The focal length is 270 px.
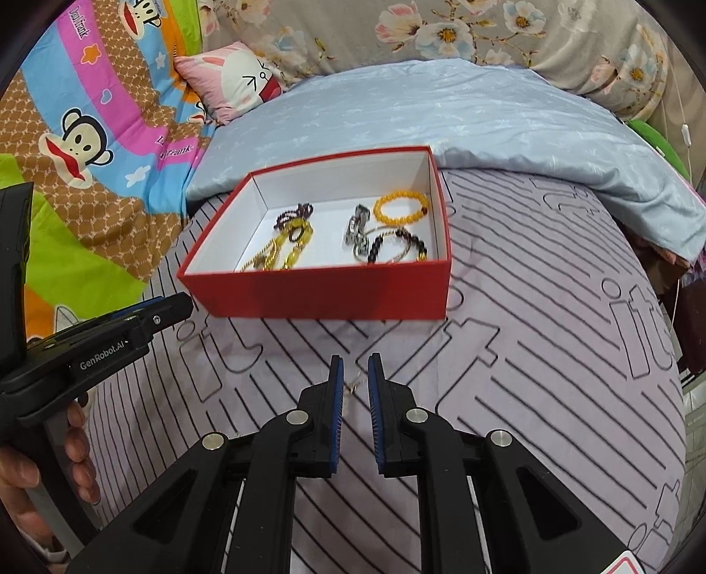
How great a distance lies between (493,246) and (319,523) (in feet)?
0.903

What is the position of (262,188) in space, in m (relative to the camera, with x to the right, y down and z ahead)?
(-0.124, -0.146, 0.334)

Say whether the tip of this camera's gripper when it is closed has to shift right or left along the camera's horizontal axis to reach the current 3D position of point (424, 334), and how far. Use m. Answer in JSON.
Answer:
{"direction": "right", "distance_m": 0.052}

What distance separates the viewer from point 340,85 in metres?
0.714

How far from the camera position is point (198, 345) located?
0.241 meters

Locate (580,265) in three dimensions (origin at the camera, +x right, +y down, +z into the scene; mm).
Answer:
(225, -31, 201)

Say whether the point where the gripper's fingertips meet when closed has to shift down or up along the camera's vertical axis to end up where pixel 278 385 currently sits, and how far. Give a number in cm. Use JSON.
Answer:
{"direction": "down", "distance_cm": 3.3}

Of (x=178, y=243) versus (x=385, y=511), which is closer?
(x=385, y=511)

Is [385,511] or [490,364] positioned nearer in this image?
[385,511]

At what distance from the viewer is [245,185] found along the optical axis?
0.307 meters

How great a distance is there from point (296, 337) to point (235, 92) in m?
0.920

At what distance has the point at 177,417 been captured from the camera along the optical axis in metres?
0.197

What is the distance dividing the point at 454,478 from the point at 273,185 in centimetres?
36.1

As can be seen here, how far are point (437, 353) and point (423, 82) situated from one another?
31.69 inches

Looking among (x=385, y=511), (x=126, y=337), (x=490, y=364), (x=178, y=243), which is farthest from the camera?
(x=178, y=243)

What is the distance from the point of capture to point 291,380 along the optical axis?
0.668 ft

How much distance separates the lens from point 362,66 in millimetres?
784

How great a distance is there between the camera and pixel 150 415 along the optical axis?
7.92 inches

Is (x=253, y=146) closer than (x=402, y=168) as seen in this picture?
No

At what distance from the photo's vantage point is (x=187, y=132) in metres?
0.529

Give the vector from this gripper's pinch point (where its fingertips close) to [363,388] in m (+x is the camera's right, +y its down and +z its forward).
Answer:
(0.005, 0.029, 0.060)

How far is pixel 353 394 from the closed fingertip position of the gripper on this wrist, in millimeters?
68

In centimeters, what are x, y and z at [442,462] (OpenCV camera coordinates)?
(2.2, 4.2, 5.7)

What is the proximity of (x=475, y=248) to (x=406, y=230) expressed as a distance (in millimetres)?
72

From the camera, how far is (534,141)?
0.310 metres

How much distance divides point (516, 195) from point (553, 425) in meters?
0.264

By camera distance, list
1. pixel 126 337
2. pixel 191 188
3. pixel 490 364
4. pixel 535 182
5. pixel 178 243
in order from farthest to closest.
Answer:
pixel 191 188
pixel 178 243
pixel 535 182
pixel 490 364
pixel 126 337
